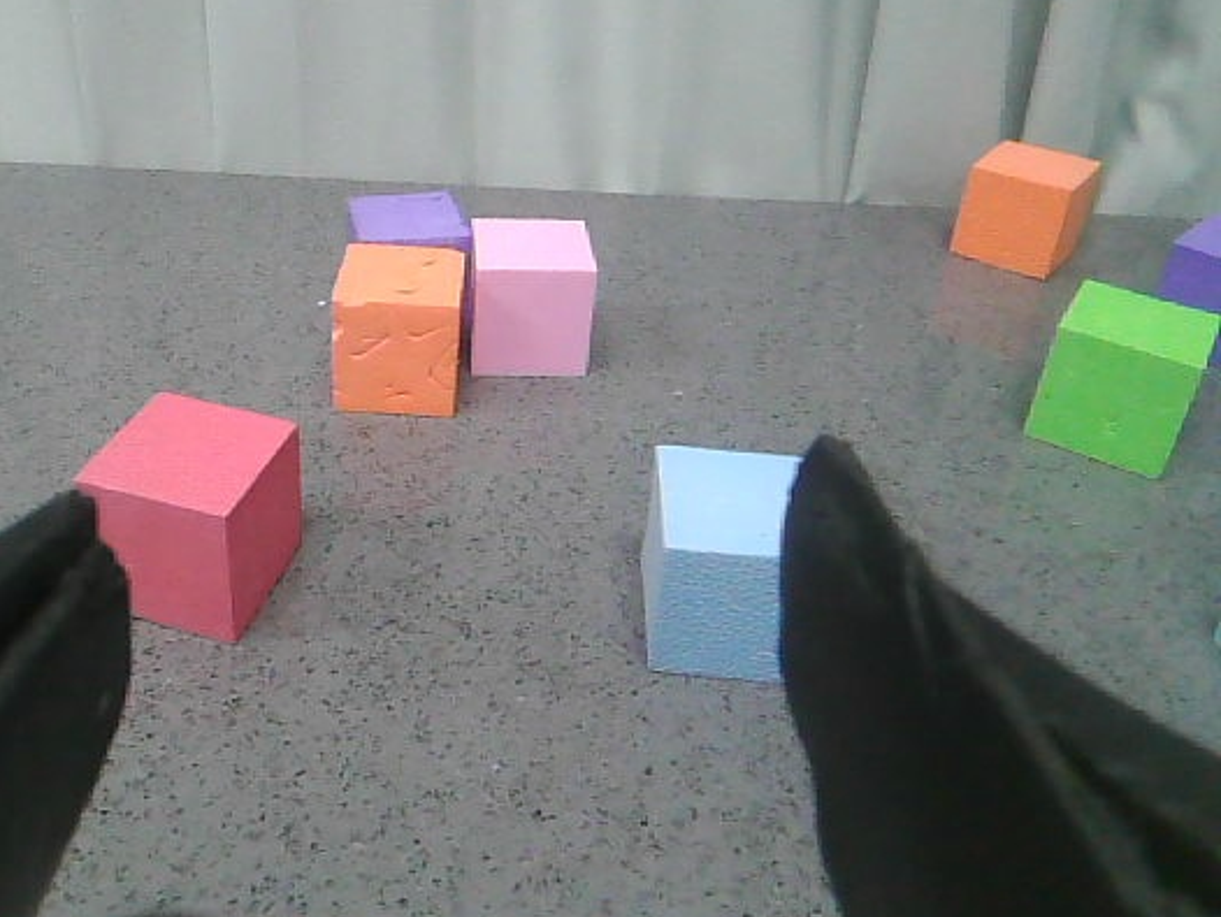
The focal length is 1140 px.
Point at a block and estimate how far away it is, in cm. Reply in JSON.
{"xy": [196, 484], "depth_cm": 40.5}
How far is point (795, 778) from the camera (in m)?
0.380
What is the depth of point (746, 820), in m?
0.365
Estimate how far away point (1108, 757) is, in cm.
6.9
